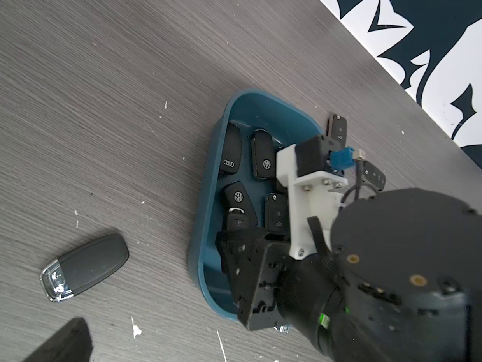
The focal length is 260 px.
Vertical direction in the photo, the loose key to the box seen at (202, 211): up.
The loose key is, relative to the gripper in this image, on the left.
The box seen at (202, 211) sits, compared with the loose key, to the right in the photo.
